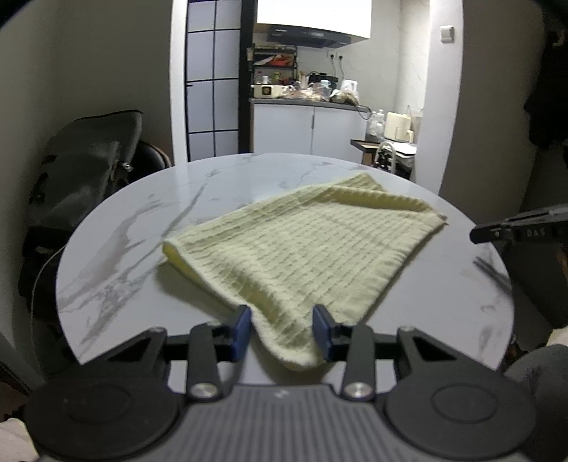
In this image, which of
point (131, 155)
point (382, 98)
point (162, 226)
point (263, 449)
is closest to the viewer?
point (263, 449)

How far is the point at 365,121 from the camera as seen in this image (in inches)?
77.62

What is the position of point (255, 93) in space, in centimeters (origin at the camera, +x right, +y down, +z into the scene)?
(-21.6, -129.9, 187.1)

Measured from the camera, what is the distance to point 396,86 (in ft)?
7.294

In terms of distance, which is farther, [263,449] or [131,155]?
[131,155]

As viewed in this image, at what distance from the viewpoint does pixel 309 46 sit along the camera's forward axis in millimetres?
1904

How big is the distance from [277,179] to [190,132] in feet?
7.811

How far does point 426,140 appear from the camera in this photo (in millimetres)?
1087

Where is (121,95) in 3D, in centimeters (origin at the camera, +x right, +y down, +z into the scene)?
(-53.9, -52.2, 63.8)

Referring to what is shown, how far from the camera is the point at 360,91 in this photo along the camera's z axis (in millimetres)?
2234

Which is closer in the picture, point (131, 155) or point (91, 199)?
point (91, 199)

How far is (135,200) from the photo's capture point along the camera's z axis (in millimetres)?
329

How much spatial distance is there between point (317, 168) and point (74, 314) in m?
0.445

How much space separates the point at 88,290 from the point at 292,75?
8.230ft

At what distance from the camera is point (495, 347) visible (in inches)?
5.61

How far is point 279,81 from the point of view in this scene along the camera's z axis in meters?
2.013

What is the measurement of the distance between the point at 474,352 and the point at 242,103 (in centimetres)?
262.4

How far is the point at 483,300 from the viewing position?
0.189m

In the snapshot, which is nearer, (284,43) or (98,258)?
(98,258)

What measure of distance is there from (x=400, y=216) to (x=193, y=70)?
2.567 m

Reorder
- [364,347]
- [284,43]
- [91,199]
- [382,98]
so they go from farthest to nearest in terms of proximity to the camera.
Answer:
[382,98]
[284,43]
[91,199]
[364,347]

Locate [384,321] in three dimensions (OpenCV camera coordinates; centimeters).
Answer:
(7.2, 4.9, 17.0)

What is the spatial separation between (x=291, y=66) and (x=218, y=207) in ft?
7.710
